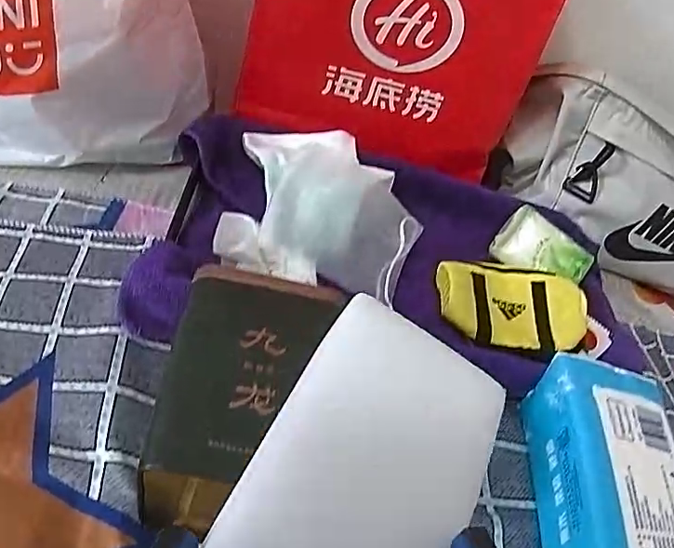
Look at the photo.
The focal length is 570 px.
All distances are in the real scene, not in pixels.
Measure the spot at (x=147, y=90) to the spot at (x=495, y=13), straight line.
10.3 inches
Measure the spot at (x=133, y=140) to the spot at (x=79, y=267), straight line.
4.6 inches
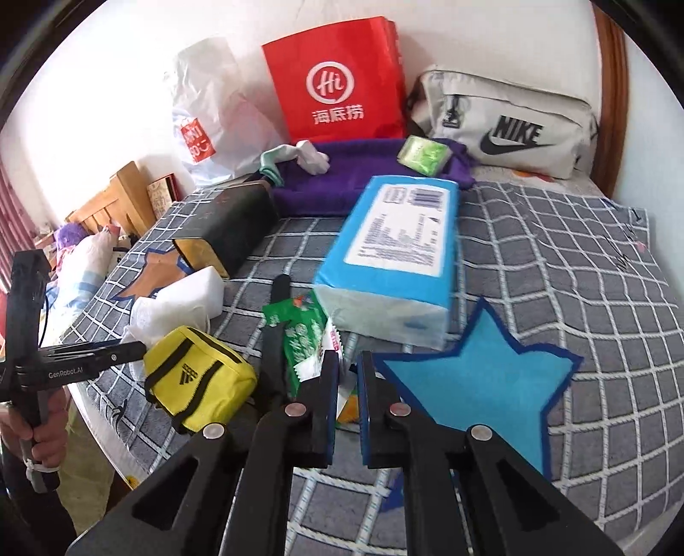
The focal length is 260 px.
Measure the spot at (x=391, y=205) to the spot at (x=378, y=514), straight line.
8.8 inches
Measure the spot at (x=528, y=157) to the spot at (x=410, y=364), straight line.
16.0 inches
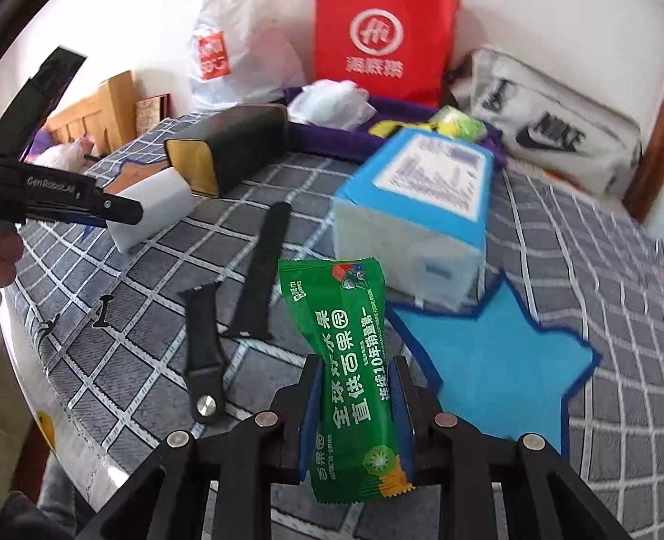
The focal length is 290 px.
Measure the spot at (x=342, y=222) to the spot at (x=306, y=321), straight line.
2.6 inches
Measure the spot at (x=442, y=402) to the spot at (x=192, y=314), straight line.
6.1 inches
